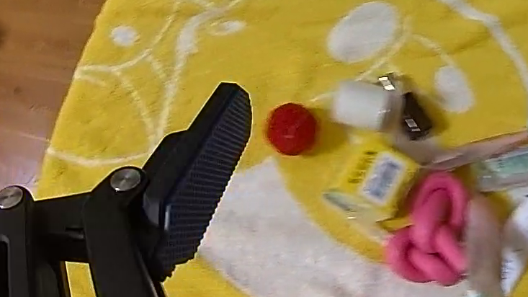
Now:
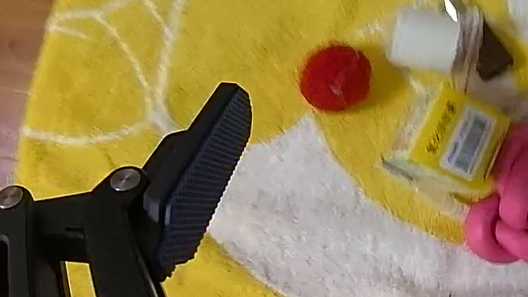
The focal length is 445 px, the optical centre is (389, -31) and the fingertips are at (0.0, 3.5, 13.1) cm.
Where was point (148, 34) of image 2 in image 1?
[154, 88]
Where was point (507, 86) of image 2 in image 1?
[430, 145]
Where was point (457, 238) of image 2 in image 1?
[380, 258]
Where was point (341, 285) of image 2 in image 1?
[287, 286]
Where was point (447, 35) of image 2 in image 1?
[376, 102]
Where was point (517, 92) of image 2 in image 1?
[436, 149]
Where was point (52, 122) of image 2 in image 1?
[74, 145]
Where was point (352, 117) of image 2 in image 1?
[303, 160]
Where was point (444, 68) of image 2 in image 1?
[376, 128]
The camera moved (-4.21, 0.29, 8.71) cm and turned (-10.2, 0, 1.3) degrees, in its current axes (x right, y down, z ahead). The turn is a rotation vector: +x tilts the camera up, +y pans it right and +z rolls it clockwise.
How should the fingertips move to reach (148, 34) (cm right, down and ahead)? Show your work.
Match in image 1: (154, 88)
Lens distortion: too large to triangulate
Depth ≈ 25.4 cm
Right of the camera ≈ -15.5 cm
Down from the camera ≈ 4.2 cm
From the fingertips = (right, down, depth) − fingertips = (-15.5, 4.2, 25.4) − (0.0, 3.5, 13.1) = (-15.5, 0.7, 12.3) cm
Would the fingertips close on that exact spot? no
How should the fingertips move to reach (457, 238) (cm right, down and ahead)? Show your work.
Match in image 1: (380, 258)
Lens distortion: too large to triangulate
Depth ≈ 22.9 cm
Right of the camera ≈ 4.0 cm
Down from the camera ≈ 16.1 cm
From the fingertips = (right, down, depth) − fingertips = (4.0, 16.1, 22.9) − (0.0, 3.5, 13.1) = (4.0, 12.6, 9.8) cm
Would the fingertips close on that exact spot? no
